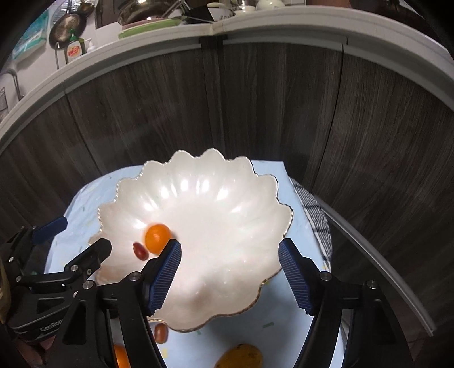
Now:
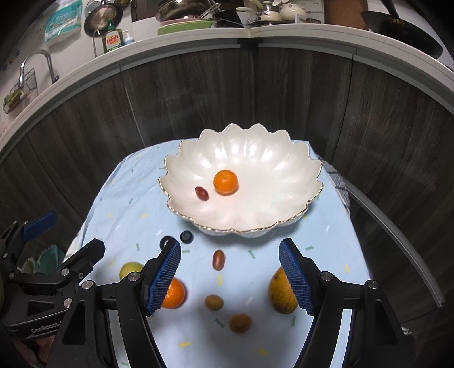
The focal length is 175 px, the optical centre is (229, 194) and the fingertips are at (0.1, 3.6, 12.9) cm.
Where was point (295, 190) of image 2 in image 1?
[255, 246]
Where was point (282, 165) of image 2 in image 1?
[242, 206]
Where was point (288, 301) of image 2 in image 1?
out of view
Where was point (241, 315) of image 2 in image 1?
out of view
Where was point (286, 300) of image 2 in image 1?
out of view
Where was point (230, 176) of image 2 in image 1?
[162, 233]
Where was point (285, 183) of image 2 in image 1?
[243, 233]
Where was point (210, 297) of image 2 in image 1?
out of view
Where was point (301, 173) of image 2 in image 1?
[265, 219]
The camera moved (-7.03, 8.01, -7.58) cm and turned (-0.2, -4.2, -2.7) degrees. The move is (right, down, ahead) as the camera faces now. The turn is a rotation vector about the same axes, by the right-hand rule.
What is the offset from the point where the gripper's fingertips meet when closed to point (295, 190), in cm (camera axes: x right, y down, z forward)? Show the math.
Same point in image 1: (255, 246)
Lens distortion: small
Corrected for the turn = (255, 246) rotated by (0.2, 4.2, 2.7) degrees = (266, 248)
Shift in y = 248 - 190 = 58 px
Pixels from centre = 248 - 194 = 54 px
Depth = (focal length × move down - pixels from centre × move ahead) / shift = (175 × 8.01 - 54 × (-7.58)) / 58 = (1401.75 - (-409.32)) / 58 = 1811.07 / 58 = 31.2 cm
Right of the camera ≈ 12.3 cm
Down from the camera ≈ -0.8 cm
Offset = (right, down, depth) - fingertips = (12.3, -0.8, 31.2) - (0.1, 3.6, 12.9) = (12.2, -4.4, 18.3) cm
Between the fingers? no
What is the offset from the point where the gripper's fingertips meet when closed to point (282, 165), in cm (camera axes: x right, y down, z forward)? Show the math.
Same point in image 1: (242, 206)
Lens distortion: small
Corrected for the turn = (242, 206) rotated by (0.2, 4.2, 2.7) degrees = (254, 206)
Shift in y = 206 - 165 = 41 px
Pixels from centre = 206 - 194 = 12 px
Depth = (focal length × move down - pixels from centre × move ahead) / shift = (175 × 8.01 - 12 × (-7.58)) / 41 = (1401.75 - (-90.96)) / 41 = 1492.71 / 41 = 36.4 cm
Right of the camera ≈ 11.5 cm
Down from the camera ≈ -6.3 cm
Offset = (right, down, depth) - fingertips = (11.5, -6.3, 36.4) - (0.1, 3.6, 12.9) = (11.4, -9.9, 23.5) cm
Between the fingers? no
